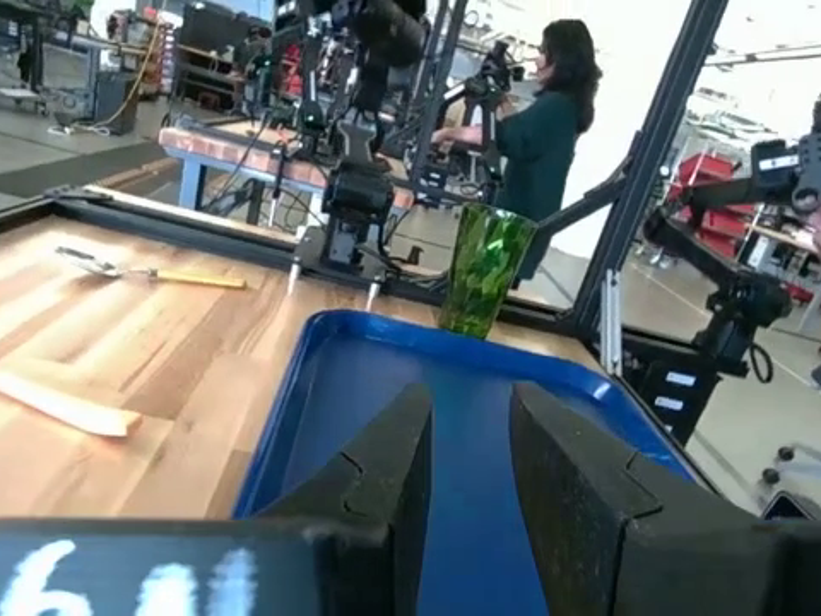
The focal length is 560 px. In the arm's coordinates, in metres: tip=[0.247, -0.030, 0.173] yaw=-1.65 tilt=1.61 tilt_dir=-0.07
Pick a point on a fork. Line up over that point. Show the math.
Fork: at (93, 418)
Where the gripper would land: below the picture
Error right in the picture ≈ -0.189 m
Error up in the picture ≈ 0.220 m
Picture right, in the arm's axes = (cos(yaw), sin(yaw)) = (cos(-1.65), sin(-1.65)) = (-0.079, -0.997)
Picture up, in the arm's axes = (-sin(yaw), cos(yaw)) = (0.997, -0.079)
Move = error right × picture right + error up × picture up = -0.189 × (-0.079, -0.997) + 0.220 × (0.997, -0.079) = (0.234, 0.171) m
Target = tip + move = (0.247, -0.030) + (0.234, 0.171) = (0.481, 0.141) m
Distance to move = √(0.234² + 0.171²) = 0.290 m
Already lined up (within 0.02 m)? 0.290 ≥ 0.02, so no
